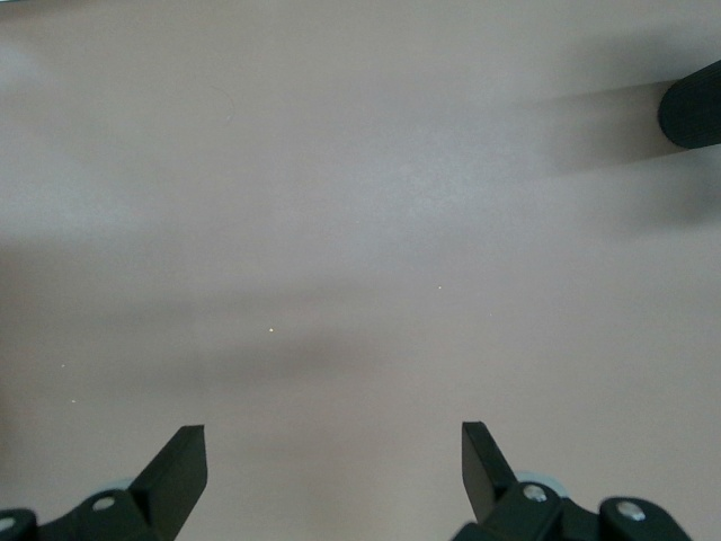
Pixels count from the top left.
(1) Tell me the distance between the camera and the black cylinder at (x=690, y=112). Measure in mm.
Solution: Roughly 528 mm.
